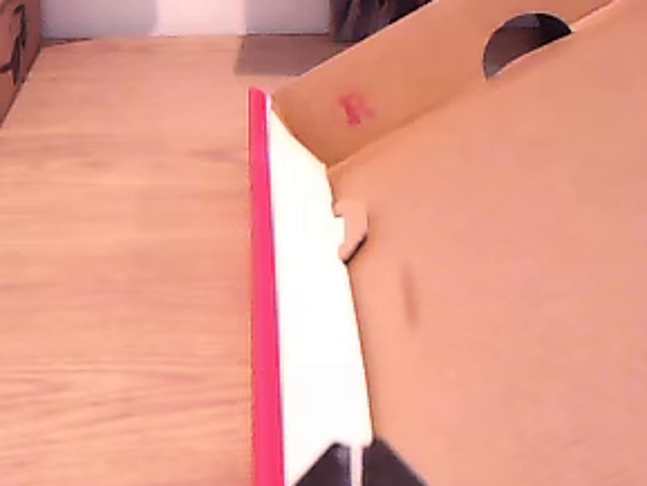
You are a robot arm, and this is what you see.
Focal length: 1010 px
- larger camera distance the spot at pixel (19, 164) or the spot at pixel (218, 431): spot at pixel (19, 164)
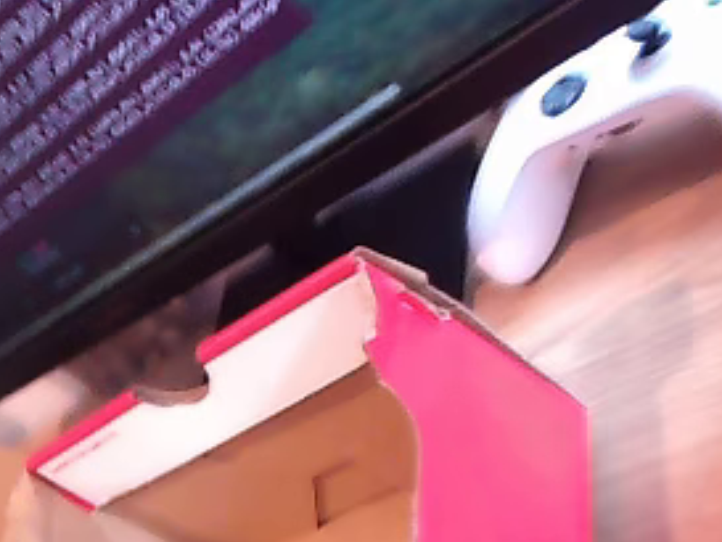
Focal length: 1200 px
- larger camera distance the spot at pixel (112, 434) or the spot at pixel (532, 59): spot at pixel (112, 434)
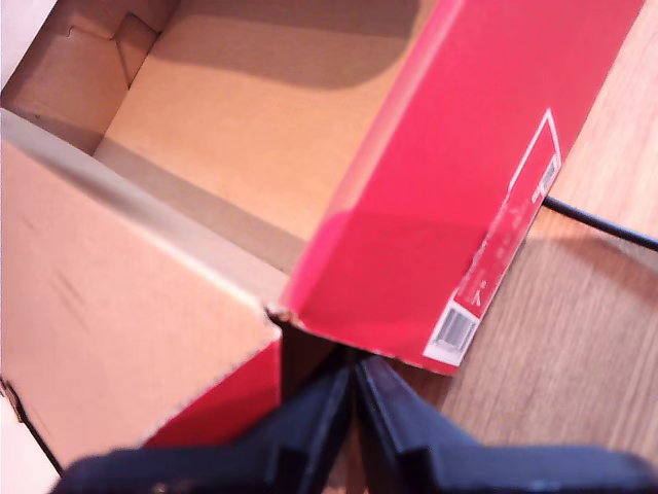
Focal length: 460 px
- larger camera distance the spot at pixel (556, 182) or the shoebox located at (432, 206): spot at pixel (556, 182)
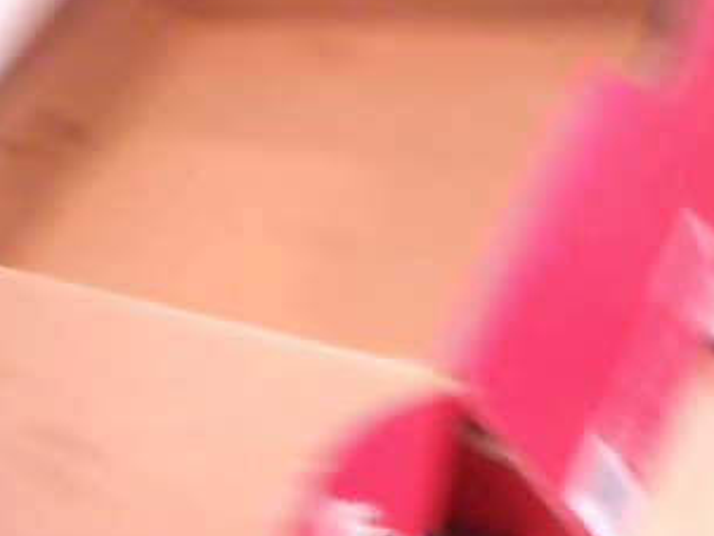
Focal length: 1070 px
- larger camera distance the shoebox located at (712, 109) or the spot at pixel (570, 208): shoebox located at (712, 109)
